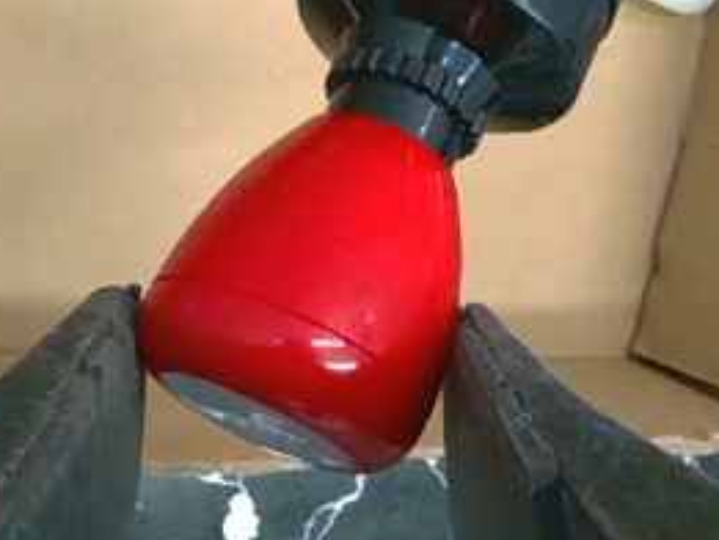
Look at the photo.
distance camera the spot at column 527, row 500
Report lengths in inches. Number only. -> 3
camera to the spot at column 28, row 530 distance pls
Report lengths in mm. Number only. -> 80
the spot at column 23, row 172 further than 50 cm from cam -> No.
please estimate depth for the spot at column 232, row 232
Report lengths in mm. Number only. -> 130
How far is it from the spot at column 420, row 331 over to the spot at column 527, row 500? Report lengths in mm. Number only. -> 44
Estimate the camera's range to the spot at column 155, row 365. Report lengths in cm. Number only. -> 13
